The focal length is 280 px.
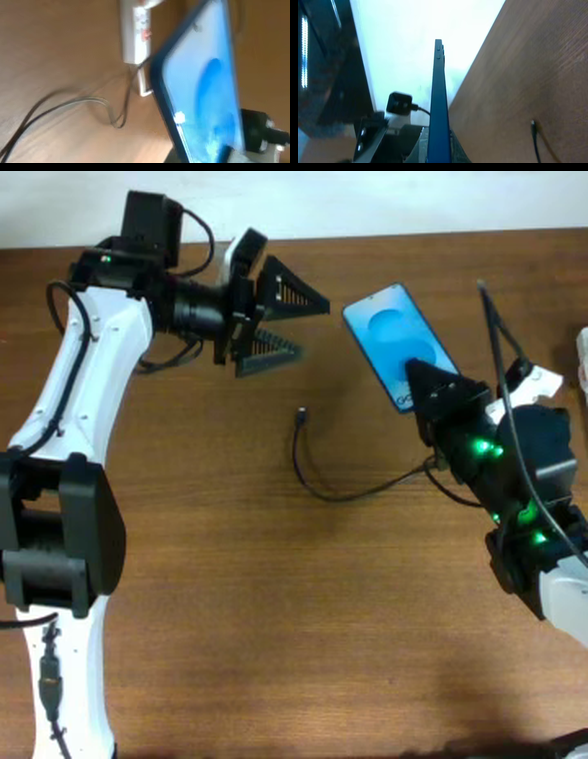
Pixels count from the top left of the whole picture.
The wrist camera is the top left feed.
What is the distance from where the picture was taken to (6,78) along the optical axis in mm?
290

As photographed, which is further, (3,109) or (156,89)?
(3,109)

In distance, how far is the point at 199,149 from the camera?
0.155m

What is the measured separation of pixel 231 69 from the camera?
0.183 m

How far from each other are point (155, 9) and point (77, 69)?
0.296 metres

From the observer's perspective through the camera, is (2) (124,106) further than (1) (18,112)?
Yes

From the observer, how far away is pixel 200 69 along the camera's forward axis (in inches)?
5.53

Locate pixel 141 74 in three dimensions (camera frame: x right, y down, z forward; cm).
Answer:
(-0.6, -1.3, 58.2)

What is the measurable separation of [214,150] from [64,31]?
25.8 cm

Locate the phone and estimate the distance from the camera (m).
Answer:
(202, 113), 0.149 m

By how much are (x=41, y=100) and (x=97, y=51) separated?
0.129 metres

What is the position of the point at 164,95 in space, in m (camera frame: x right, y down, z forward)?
(0.009, 0.006, 0.118)

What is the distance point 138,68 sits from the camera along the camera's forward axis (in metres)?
0.575

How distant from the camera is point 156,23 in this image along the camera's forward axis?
0.644m

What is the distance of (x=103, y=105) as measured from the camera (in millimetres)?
470

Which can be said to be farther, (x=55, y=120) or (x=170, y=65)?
(x=55, y=120)

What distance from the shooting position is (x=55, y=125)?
1.196 ft

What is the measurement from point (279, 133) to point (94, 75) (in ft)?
0.912
